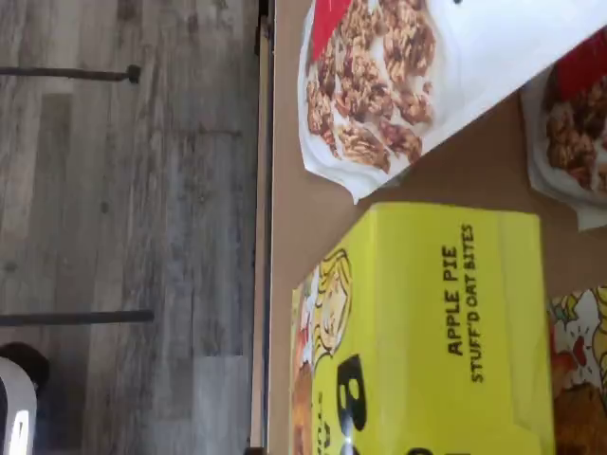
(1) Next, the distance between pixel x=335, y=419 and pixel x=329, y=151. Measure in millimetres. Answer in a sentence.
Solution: I'd say 150 mm.
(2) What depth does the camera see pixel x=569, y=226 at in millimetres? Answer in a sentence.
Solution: I'd say 328 mm.
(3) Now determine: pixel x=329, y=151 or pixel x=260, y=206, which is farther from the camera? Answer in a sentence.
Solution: Pixel x=260, y=206 is the farther one.
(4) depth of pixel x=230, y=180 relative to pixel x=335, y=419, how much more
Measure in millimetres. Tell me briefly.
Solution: Just about 894 mm.
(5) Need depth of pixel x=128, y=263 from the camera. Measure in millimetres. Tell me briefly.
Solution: About 1004 mm from the camera.
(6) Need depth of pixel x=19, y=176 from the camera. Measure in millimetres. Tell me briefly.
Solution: 1025 mm.
